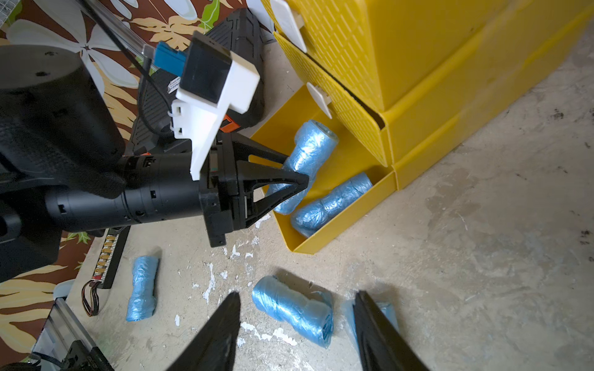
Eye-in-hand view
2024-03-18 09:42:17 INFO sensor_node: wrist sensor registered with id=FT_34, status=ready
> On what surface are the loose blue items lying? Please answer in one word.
Floor
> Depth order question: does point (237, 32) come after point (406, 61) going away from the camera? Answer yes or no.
yes
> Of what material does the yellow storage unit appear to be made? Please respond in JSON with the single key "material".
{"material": "plastic"}
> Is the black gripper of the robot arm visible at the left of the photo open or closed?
The gripper is partly closed, with its fingers around a blue roll.
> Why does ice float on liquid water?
Ice floats because it is less dense than liquid water.
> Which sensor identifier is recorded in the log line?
The identifier is FT_34.
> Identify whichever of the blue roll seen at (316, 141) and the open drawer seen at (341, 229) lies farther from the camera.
open drawer
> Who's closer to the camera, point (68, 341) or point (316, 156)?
point (316, 156)
